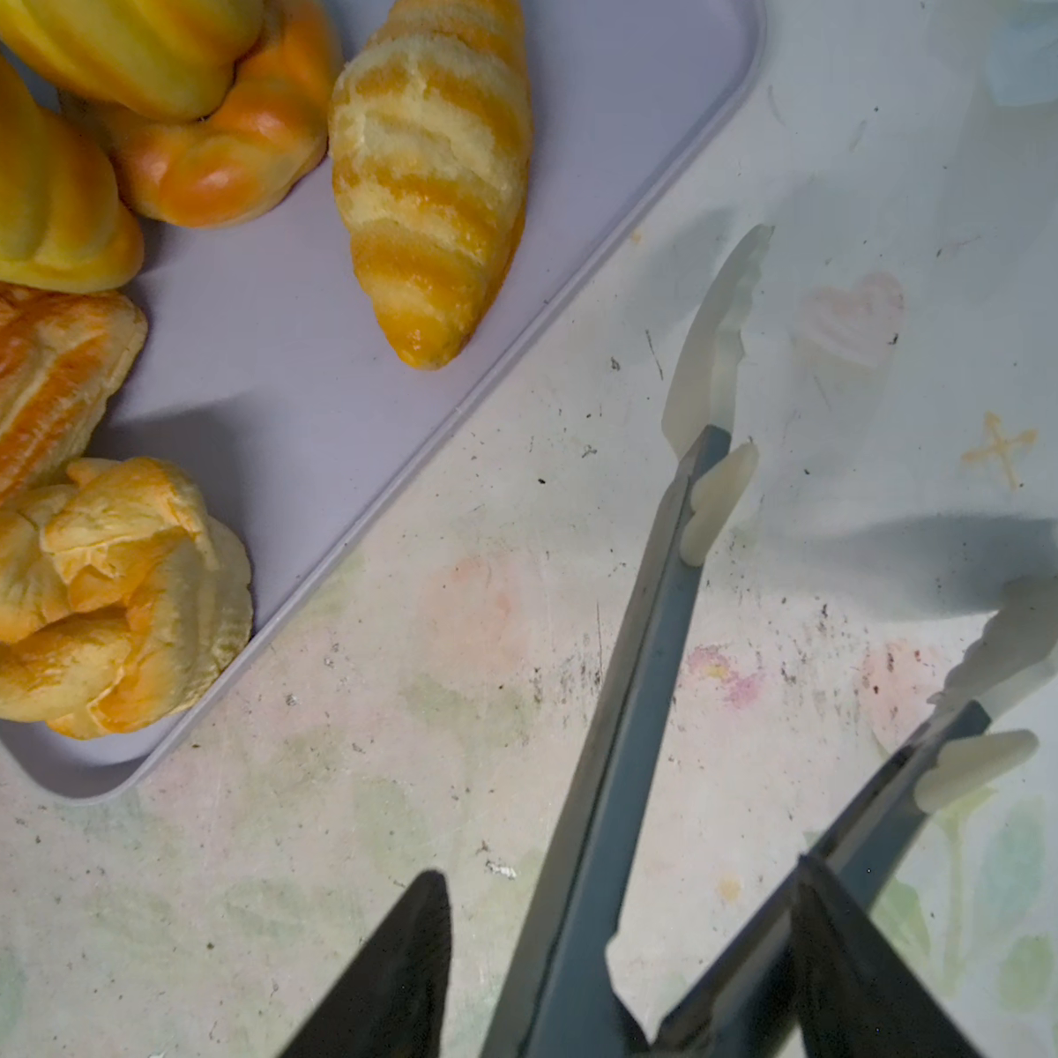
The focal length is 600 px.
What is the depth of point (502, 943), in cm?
21.6
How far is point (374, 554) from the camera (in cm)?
22.8
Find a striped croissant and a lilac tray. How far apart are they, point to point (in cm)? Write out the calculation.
Striped croissant: pixel (433, 90), depth ≈ 18.2 cm
Lilac tray: pixel (269, 394), depth ≈ 23.1 cm
Offset in the image plane ≈ 10.8 cm
Depth offset = 23.1 - 18.2 = 4.9 cm
Total distance = √(offset in the image plane² + depth offset²) = √(10.8² + 4.9²) = 11.9 cm
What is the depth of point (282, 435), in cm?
23.0
